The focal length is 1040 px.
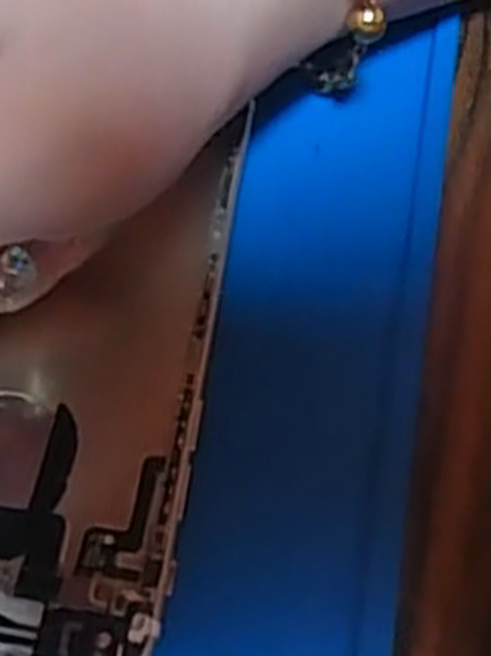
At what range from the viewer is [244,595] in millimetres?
174

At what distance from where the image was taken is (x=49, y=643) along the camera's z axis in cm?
16.7

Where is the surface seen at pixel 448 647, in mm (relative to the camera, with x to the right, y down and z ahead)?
(32, 49, 174)

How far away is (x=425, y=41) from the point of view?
0.820 ft

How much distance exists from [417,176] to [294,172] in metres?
0.027

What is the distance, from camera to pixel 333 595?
176mm

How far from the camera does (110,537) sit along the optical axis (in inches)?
7.00

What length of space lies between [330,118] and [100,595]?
11.8 cm

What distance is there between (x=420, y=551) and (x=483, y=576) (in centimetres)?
1.1

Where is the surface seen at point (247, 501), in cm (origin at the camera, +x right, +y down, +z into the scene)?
(0.0, 2.9, 18.1)

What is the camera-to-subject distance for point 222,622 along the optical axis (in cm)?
17.1

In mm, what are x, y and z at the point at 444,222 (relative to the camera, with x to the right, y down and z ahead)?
(42, -23, 221)

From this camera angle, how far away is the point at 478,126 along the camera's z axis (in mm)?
237

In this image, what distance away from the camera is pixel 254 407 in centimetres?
19.1

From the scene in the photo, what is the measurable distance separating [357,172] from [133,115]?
0.258ft

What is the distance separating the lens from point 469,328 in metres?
0.206
